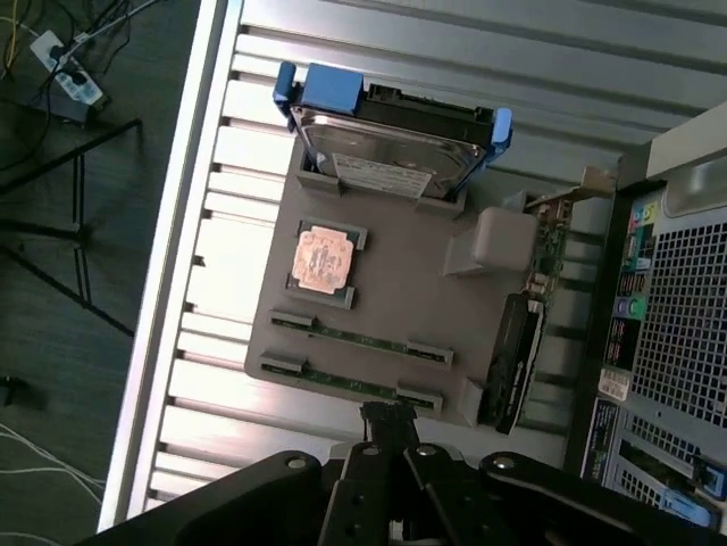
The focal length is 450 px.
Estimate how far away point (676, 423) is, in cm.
25.6
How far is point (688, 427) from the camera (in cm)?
24.6
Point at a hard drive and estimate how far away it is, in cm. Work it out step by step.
Location: (379, 139)
Endpoints: (283, 113), (488, 162)
Apparent size = sqrt((488 - 283)**2 + (162 - 113)**2) = 211 px
Actual size ~ 11.0 cm
Distance from the camera = focal length * actual size / apparent size = 450 * 11.0 / 211 = 23.5 cm
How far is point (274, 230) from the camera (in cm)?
36.5
